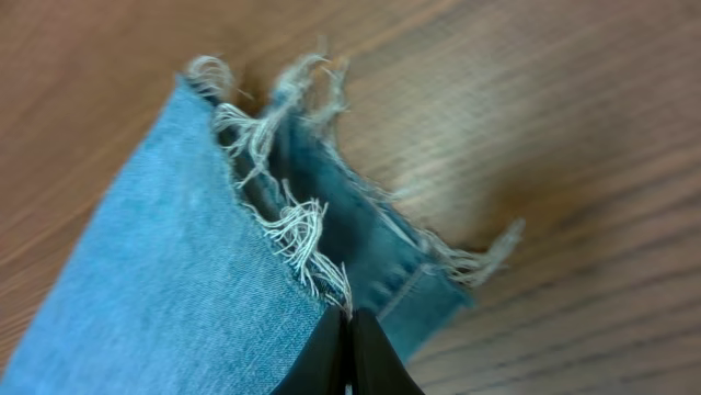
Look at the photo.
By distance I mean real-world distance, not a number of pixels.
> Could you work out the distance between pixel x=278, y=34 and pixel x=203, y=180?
8.1 centimetres.
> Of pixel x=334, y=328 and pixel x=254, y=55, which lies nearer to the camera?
Pixel x=334, y=328.
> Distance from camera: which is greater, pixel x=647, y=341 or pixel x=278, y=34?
Pixel x=278, y=34.
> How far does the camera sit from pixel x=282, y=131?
16.7 centimetres.
